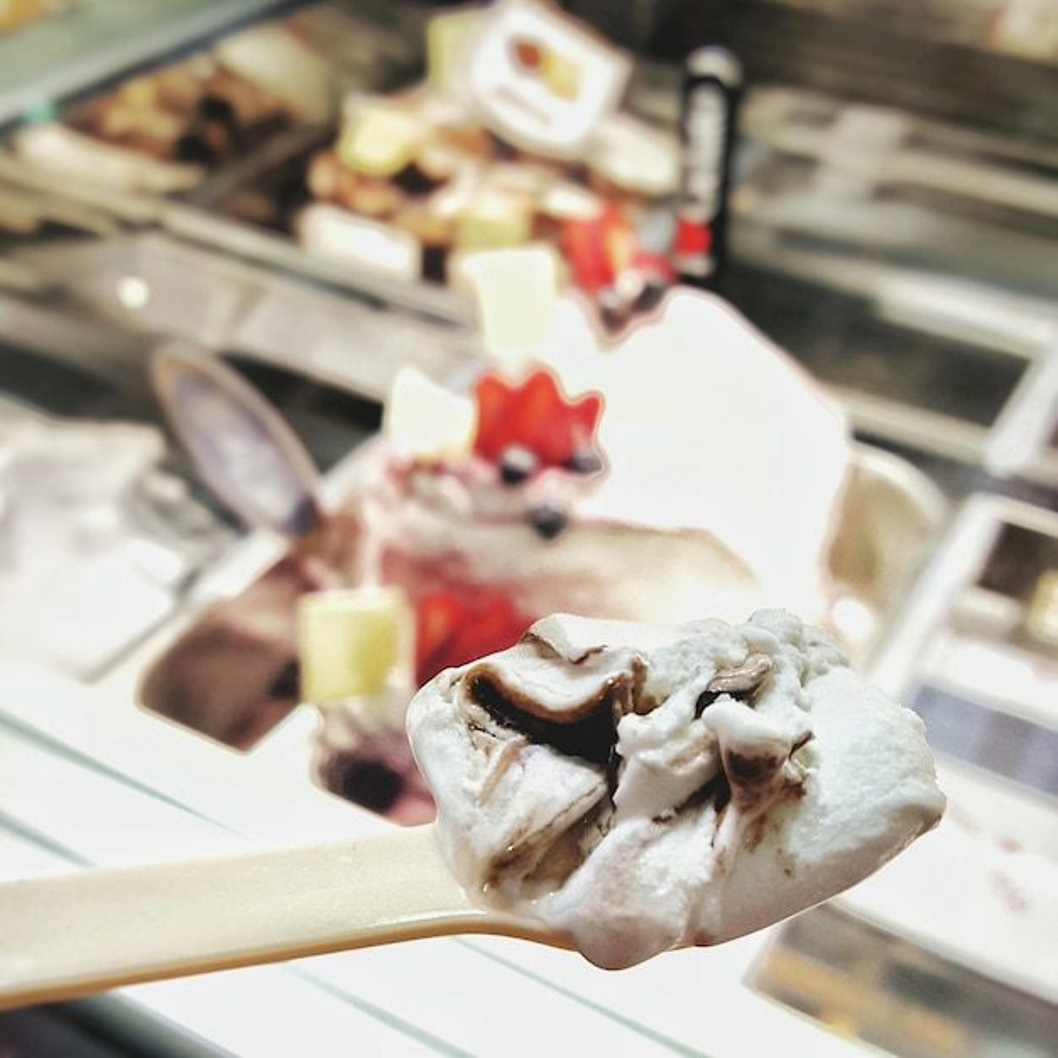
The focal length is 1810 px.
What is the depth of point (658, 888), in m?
0.137
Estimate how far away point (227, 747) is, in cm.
19.3
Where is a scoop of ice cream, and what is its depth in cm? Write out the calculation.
Location: (668, 778)
Endpoints: (430, 778), (932, 778)
Span in pixels = 932 - 430 = 502 px
Actual span ~ 3.9 cm
Distance = focal length * actual span / span in pixels = 1810 * 3.9 / 502 = 14.1 cm
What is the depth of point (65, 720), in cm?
19.1
